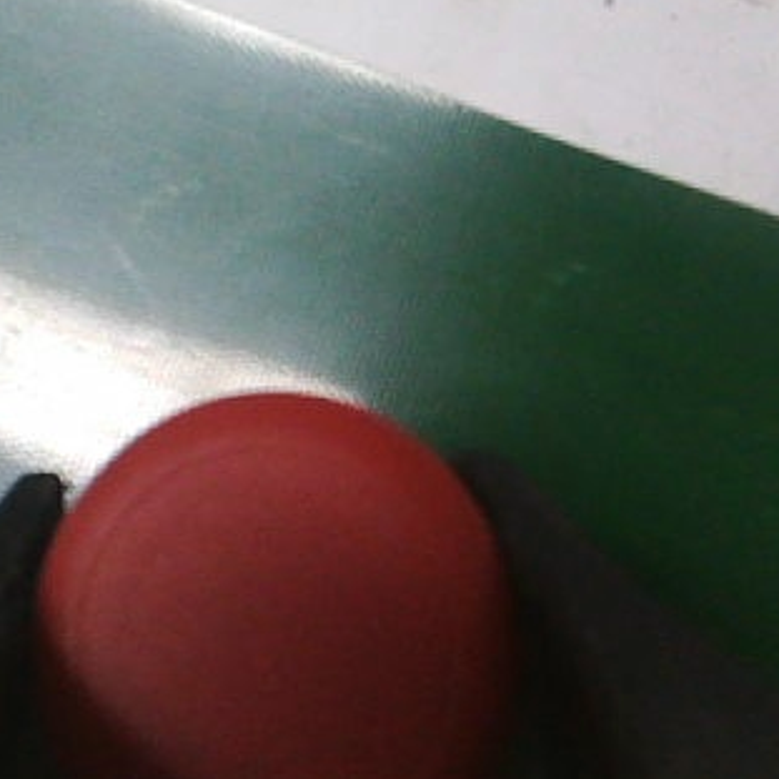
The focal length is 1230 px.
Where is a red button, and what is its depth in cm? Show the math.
Position in the image: (276, 647)
Edge pixels: (41, 624), (509, 624)
Size in pixels = 509 - 41 = 468 px
Physical size: about 3.4 cm
Depth = focal length * physical size / size in pixels = 1230 * 3.4 / 468 = 8.9 cm
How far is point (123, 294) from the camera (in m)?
0.175
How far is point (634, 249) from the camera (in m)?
0.173
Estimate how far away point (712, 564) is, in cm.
16.3
